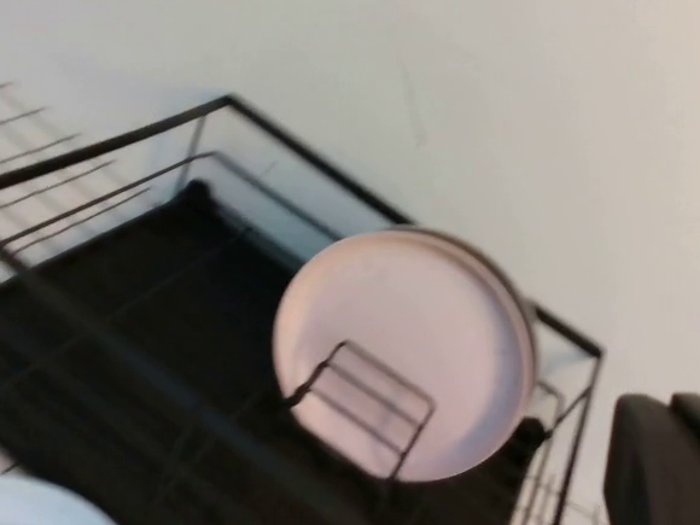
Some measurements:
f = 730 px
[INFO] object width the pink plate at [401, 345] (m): 0.181
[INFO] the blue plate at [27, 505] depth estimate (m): 0.419
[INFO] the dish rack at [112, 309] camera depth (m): 0.564
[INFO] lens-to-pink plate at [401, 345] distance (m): 0.505
